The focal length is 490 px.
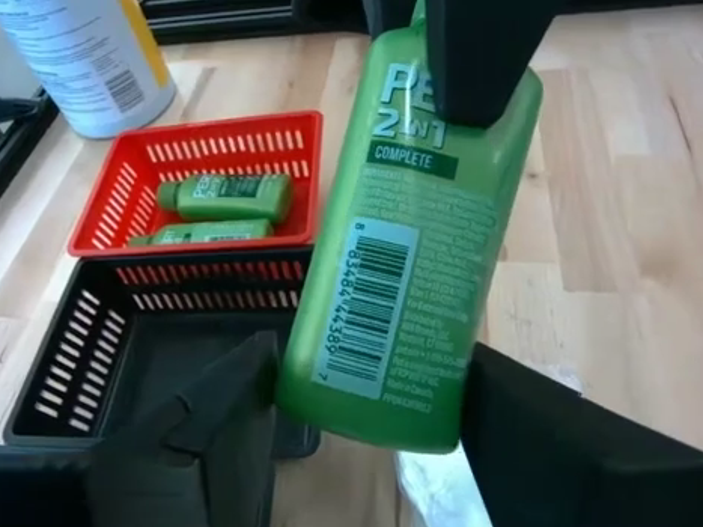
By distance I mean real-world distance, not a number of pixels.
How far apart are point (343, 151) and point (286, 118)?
0.25m

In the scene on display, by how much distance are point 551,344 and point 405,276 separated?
0.22m

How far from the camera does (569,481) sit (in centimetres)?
6.4

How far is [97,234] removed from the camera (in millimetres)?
304

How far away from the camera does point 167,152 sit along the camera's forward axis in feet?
1.15

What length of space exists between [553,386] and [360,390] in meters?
0.03

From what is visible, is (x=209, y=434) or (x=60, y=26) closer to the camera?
(x=209, y=434)

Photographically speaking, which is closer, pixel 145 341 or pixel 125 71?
pixel 145 341

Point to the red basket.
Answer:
(119, 184)

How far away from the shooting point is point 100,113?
41.0 cm

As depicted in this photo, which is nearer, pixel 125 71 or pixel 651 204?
pixel 651 204

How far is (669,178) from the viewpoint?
1.097 ft

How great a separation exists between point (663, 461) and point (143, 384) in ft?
0.93

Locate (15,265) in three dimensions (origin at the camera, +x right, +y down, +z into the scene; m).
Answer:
(-0.259, 0.002, 0.356)

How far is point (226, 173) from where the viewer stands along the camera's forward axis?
348 mm

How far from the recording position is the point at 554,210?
330 mm

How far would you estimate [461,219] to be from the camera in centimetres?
8.8

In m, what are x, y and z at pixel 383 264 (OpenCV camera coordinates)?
(0.005, 0.000, 0.087)
